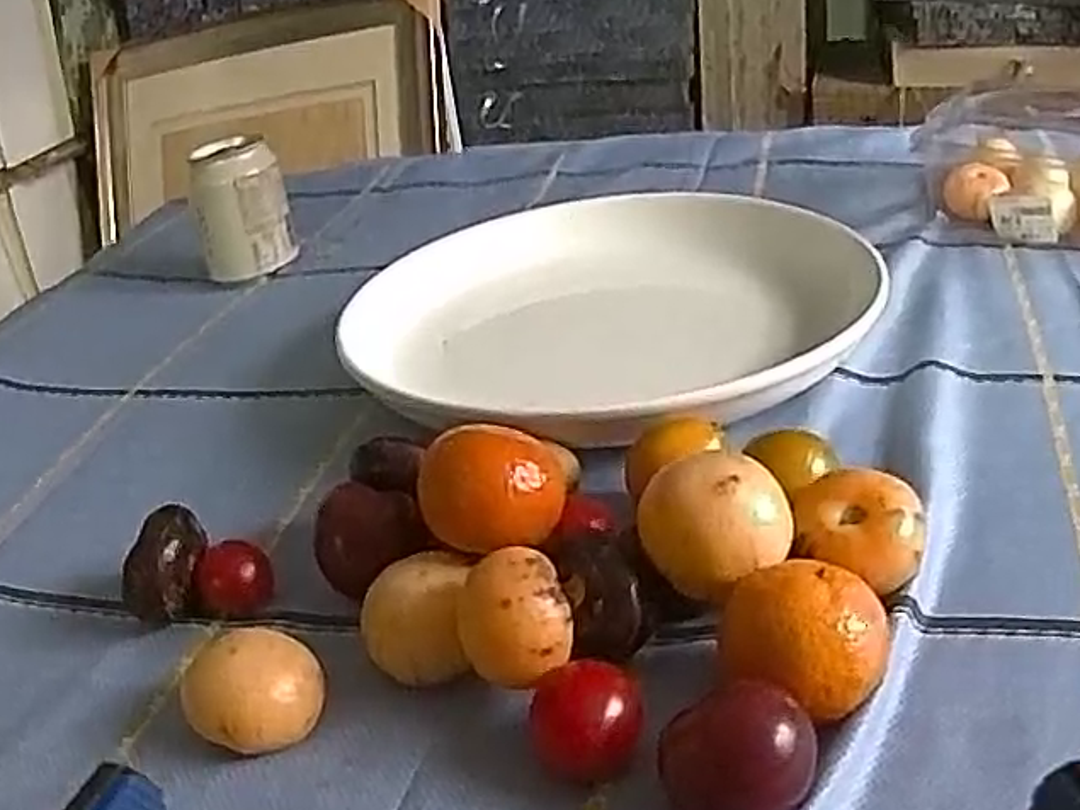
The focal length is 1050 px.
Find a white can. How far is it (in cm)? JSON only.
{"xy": [237, 194], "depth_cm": 62.1}
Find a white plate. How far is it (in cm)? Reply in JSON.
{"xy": [587, 317], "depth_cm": 52.1}
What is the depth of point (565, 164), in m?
0.76
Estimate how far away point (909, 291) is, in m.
0.52
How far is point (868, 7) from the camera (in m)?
1.42
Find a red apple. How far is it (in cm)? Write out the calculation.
Location: (738, 763)
Edge pixels: (675, 805), (808, 717)
Span in pixels = √((808 - 675)² + (805 - 717)²) = 159 px
Physical span ≈ 3.9 cm
Depth = focal length · physical span / span in pixels = 1050 · 3.9 / 159 = 25.8 cm
